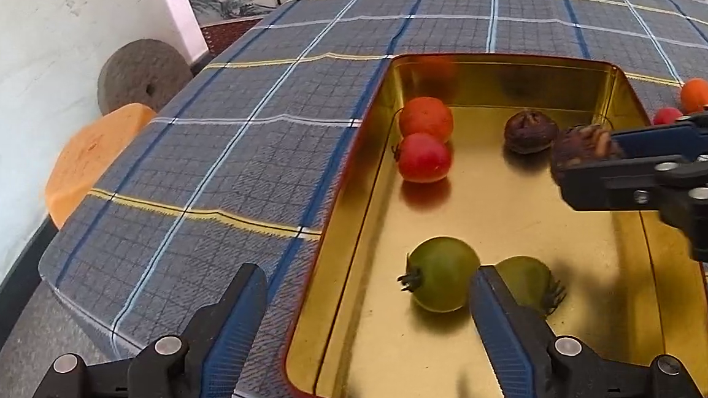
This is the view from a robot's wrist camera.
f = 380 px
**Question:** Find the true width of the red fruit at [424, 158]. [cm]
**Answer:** Roughly 3.4 cm.

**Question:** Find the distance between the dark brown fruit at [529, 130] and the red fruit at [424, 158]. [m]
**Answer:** Close to 0.076 m.

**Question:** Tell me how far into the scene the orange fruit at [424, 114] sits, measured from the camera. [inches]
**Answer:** It's 9.7 in away.

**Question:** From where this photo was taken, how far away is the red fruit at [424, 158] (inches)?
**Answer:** 8.8 in or so.

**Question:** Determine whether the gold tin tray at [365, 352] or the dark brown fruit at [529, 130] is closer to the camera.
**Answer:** Closer: the gold tin tray

